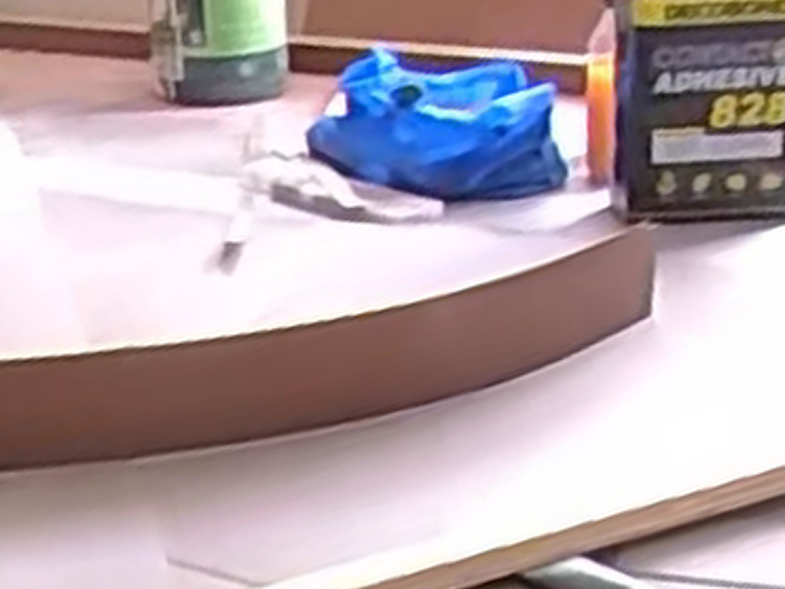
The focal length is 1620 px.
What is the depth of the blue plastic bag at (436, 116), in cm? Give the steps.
Edges: (306, 140), (567, 168)
Actual size ≈ 27.5 cm
Apparent size = √((567 - 306)² + (168 - 140)²) = 262 px
Distance = focal length × actual size / apparent size = 1620 × 27.5 / 262 = 170.0 cm
